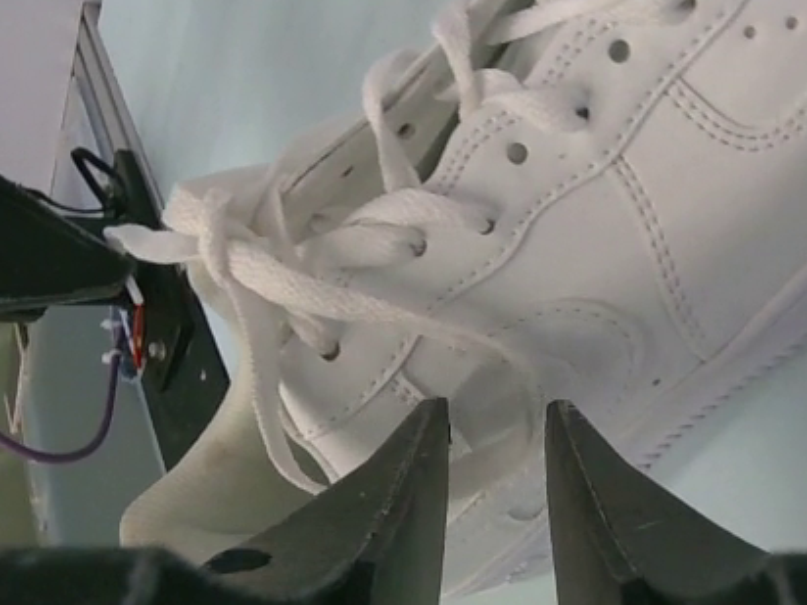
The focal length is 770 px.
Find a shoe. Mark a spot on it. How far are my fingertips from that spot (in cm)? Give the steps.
Where the fingertips would meet: pixel (496, 411), depth ≈ 14.9 cm
Shoe: pixel (743, 69), depth ≈ 13.2 cm
Forward = object depth - fingertip depth = 13.2 - 14.9 = -1.7 cm
Right of the fingertips ≈ 4.3 cm
Down from the fingertips ≈ -6.1 cm
Distance = sqrt(forward^2 + right^2 + down^2) = sqrt((-1.7)^2 + 4.3^2 + (-6.1)^2) = 7.7 cm
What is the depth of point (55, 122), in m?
0.777
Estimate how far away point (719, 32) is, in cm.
13.0
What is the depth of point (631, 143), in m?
0.140
